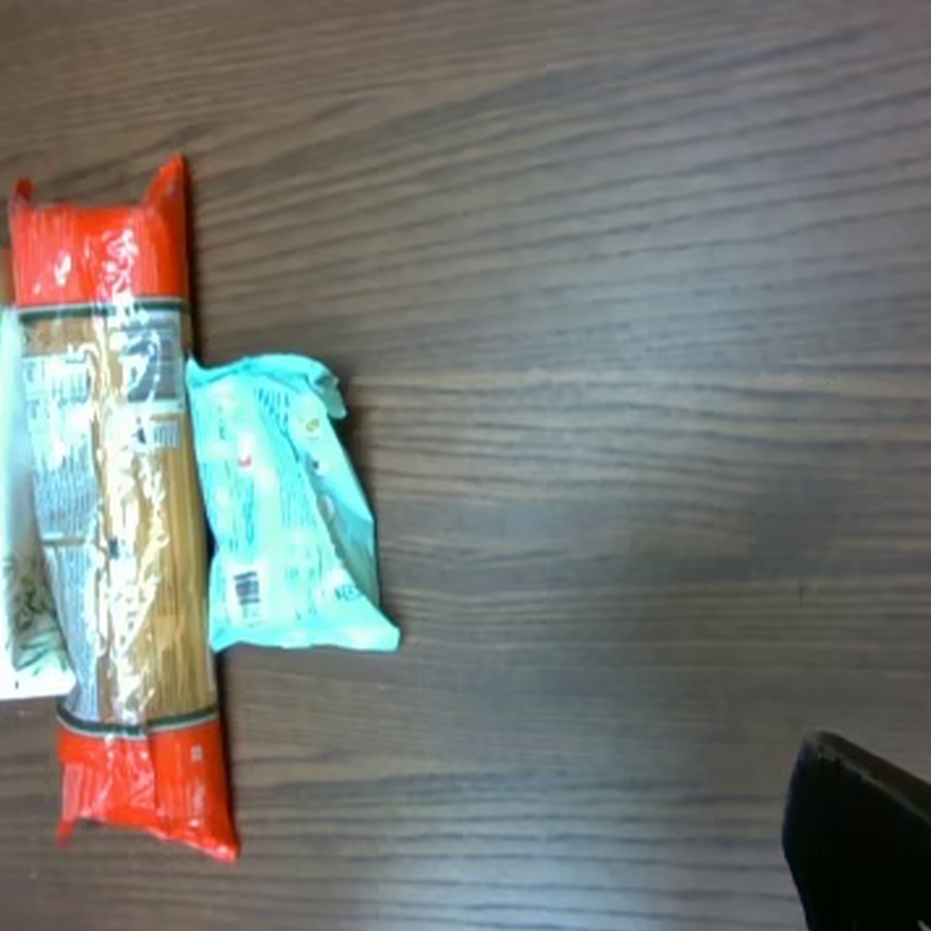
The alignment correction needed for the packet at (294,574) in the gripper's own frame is 34 mm to the left and 117 mm down.
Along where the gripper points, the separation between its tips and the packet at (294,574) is 232 mm.
